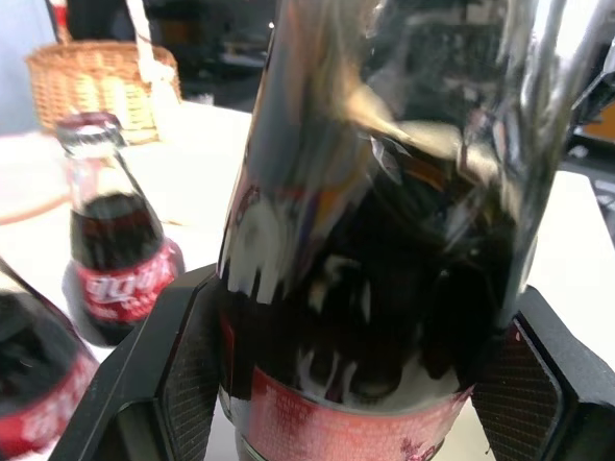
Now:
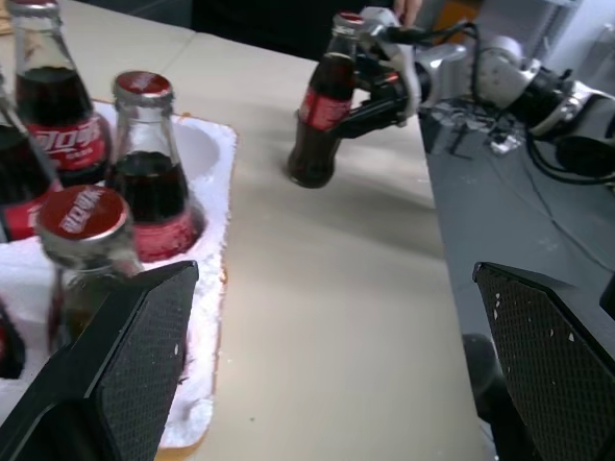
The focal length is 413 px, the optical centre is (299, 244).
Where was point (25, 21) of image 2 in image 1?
[81, 149]
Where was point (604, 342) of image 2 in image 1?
on the gripper
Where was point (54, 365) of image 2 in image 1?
on the gripper
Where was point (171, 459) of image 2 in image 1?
out of view
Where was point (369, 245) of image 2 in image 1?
hidden
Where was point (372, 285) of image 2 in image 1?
out of view
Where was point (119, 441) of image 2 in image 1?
on the gripper
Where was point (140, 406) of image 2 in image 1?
on the gripper
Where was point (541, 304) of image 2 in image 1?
on the gripper
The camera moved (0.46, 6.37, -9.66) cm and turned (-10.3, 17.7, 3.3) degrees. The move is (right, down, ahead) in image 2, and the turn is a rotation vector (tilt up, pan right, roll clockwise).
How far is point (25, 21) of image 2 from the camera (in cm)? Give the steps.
Same point in image 1: (81, 149)
Lens distortion: small
Without the rotation = (81, 149) rotated by (10.3, -17.7, -3.3) degrees = (-158, 49)
Disparity in x = -158 - 25 = -183 px
Pixels from centre = -158 - 299 = -457 px
Depth = (focal length * move right - pixels from centre * move ahead) / disparity = (413 * 0.46 - (-457) * (-9.66)) / (-183) = (189.98 - 4414.62) / (-183) = -4224.64 / (-183) = 23.1 cm
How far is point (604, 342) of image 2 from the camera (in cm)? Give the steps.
Same point in image 1: it moves with the camera, so can't triangulate
Estimated depth: about 6.4 cm
